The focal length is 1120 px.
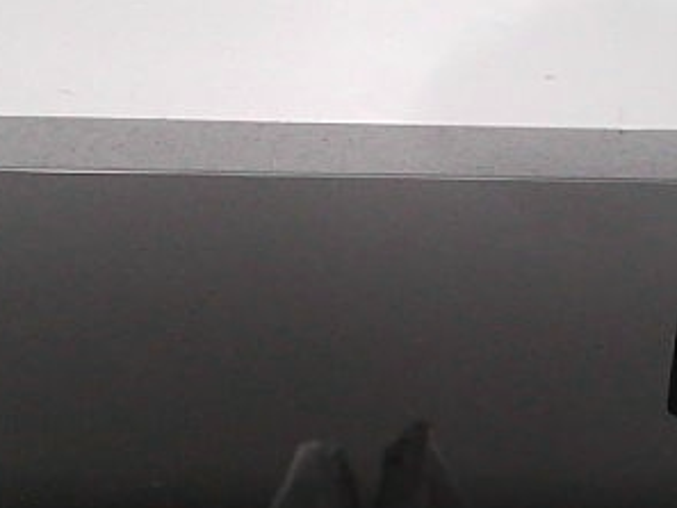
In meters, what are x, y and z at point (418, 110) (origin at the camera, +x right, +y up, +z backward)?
(0.040, 0.072, -0.562)

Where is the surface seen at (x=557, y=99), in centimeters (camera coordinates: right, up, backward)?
(11.0, 7.8, -55.9)

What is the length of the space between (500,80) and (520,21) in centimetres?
3.1

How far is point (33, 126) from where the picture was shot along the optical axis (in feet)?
1.79

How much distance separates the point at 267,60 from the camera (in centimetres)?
55.1

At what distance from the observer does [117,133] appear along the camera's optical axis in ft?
1.76

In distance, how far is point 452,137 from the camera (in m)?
0.54

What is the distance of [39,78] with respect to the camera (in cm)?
55.4

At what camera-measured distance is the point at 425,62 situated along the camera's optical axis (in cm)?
55.2

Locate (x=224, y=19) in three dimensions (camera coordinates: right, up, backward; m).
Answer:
(-0.055, 0.114, -0.542)

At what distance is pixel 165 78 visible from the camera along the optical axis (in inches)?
21.81

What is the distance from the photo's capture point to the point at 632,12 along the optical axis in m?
0.54

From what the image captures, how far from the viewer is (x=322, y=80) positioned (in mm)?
555
